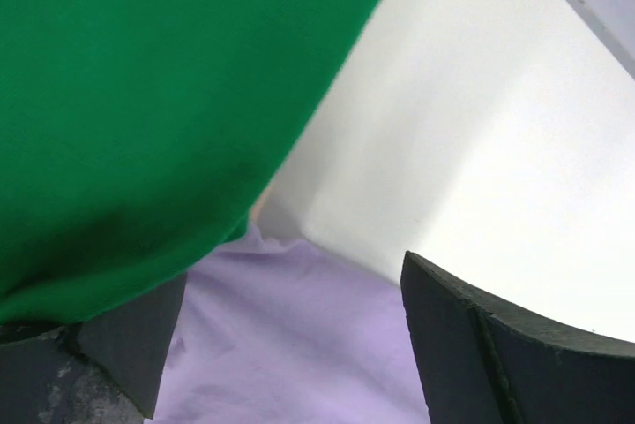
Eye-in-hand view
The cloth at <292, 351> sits 0.093 m from the gripper's fingertips.
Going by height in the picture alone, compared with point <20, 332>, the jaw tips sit higher.
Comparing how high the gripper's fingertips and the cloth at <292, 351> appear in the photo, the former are higher.
